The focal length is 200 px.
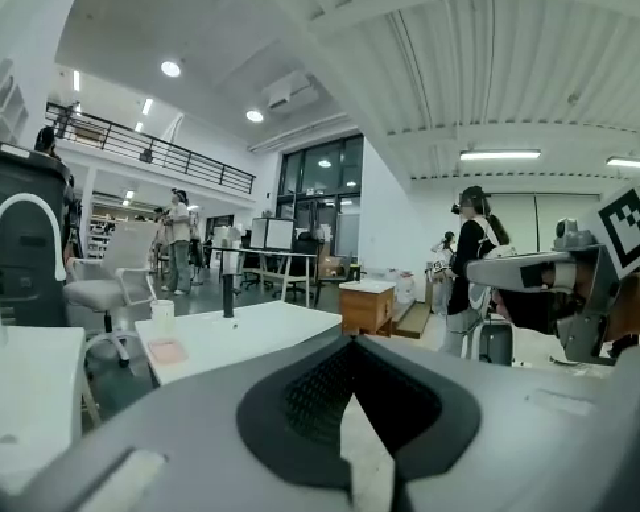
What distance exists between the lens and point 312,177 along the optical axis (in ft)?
19.818

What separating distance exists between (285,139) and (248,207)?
2.564 m

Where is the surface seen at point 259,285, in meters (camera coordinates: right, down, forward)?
(-1.223, 0.598, 4.003)

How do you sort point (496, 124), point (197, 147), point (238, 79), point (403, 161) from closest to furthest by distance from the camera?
point (496, 124)
point (403, 161)
point (238, 79)
point (197, 147)

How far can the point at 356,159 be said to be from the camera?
5143 mm

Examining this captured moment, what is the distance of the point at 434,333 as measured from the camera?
2.415 meters

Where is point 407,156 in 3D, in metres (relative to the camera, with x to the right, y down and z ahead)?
(1.483, -1.751, 3.022)

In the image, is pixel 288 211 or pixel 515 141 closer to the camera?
pixel 515 141

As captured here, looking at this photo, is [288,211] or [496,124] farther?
[288,211]

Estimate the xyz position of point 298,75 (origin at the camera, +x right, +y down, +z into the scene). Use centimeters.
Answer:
(-66.5, -432.1, 383.0)

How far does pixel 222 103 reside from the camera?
4.859 m

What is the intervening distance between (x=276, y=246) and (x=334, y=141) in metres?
4.543

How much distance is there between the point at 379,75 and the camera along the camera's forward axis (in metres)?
1.479

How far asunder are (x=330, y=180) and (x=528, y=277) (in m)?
5.959

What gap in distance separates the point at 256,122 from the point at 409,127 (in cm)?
536.7

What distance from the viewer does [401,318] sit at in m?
2.724

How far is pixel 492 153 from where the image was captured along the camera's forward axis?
1829 mm

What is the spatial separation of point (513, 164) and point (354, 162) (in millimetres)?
3906

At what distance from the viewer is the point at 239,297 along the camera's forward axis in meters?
3.048

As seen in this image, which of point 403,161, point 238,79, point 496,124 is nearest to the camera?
point 496,124

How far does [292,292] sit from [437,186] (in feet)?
12.055

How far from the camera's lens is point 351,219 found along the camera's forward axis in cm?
529.1

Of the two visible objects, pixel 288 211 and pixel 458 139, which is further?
pixel 288 211
